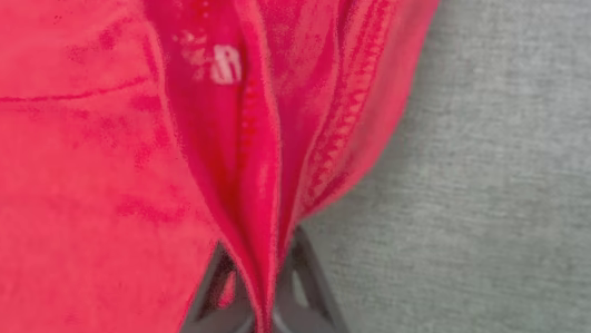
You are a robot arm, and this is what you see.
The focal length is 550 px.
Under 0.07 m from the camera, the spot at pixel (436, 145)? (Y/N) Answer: N
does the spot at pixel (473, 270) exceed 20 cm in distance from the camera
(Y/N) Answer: N
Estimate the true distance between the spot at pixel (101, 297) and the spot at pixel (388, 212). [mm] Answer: 83 mm
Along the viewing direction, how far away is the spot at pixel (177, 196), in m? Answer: 0.146 m
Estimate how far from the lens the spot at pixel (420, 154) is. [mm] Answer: 142 mm
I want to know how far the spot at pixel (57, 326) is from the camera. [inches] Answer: 5.9 in
